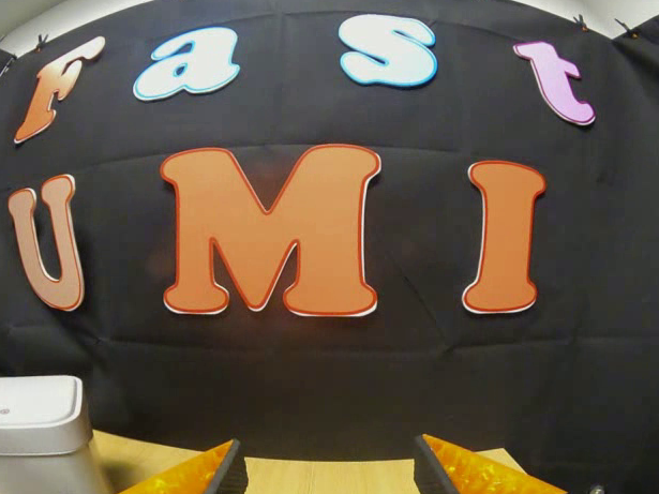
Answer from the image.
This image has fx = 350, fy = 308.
depth of the surface at column 47, row 428: 23.2 cm
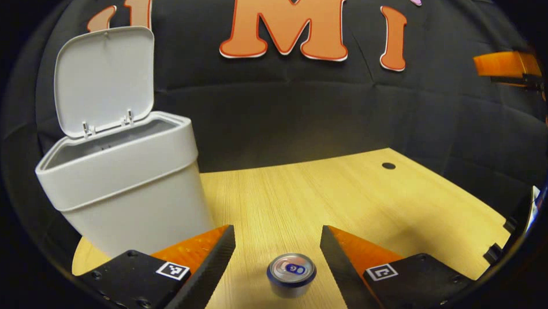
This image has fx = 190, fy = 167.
depth of the surface at column 377, row 54: 47.2 cm
